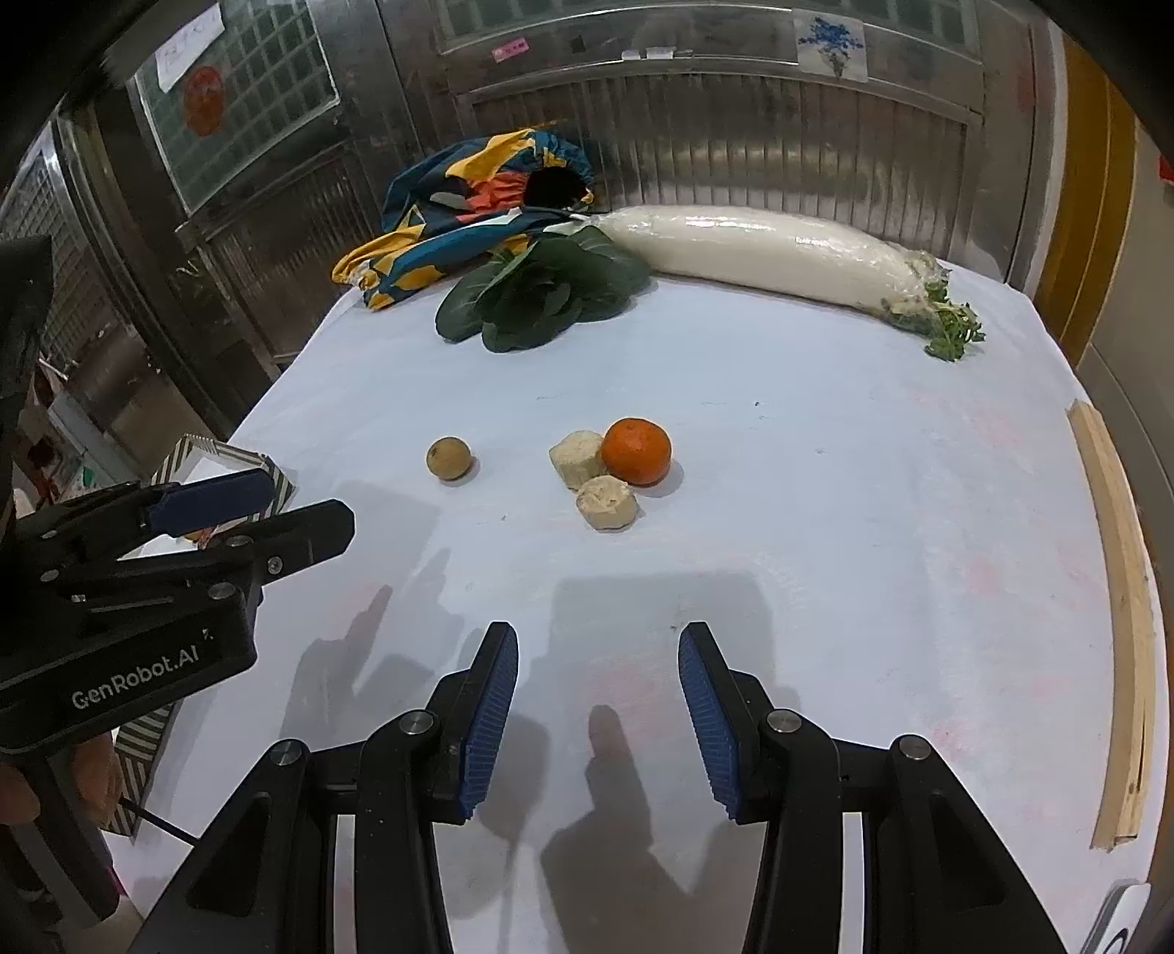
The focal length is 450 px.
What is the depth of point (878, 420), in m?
0.227
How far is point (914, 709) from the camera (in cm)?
14.1
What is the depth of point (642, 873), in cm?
13.0
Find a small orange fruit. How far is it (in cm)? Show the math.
Location: (637, 448)
Endpoints: (605, 435), (668, 467)
Size in pixels = sqrt((668 - 605)^2 + (467 - 435)^2) = 71 px
True size ≈ 3.4 cm
Distance from the camera = focal length * true size / size in pixels = 450 * 3.4 / 71 = 21.5 cm
